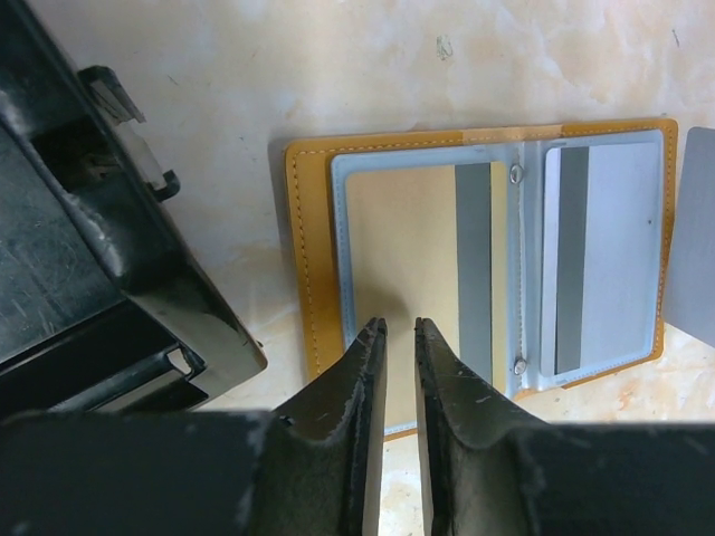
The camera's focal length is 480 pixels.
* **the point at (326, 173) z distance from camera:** 145 mm
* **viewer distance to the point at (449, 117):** 158 mm
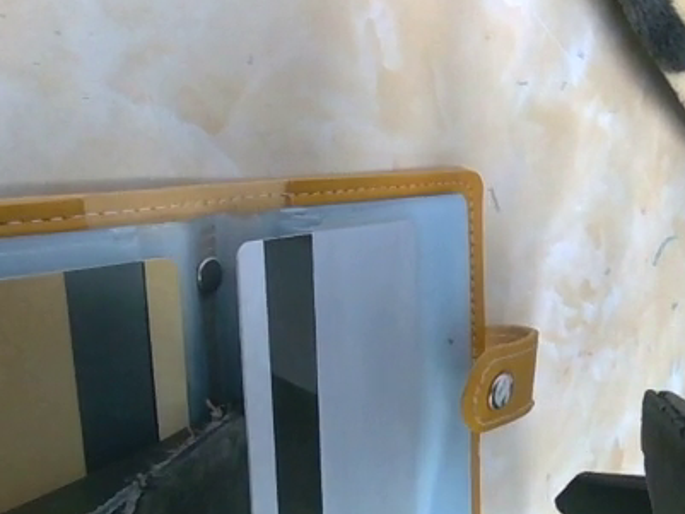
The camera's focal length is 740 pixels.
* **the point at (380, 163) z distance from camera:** 169 mm
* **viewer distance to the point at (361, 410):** 159 mm
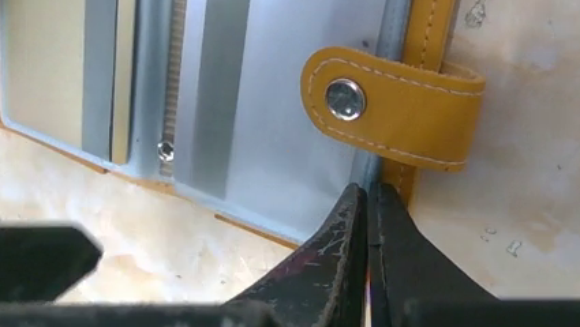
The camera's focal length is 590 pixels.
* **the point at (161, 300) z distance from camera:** 212 mm
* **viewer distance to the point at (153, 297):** 214 mm
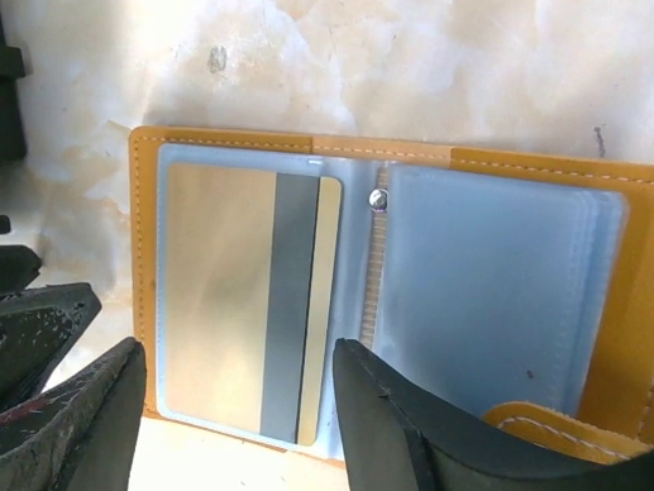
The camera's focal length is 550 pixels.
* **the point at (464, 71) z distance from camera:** 146 mm
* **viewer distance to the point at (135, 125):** 177 mm
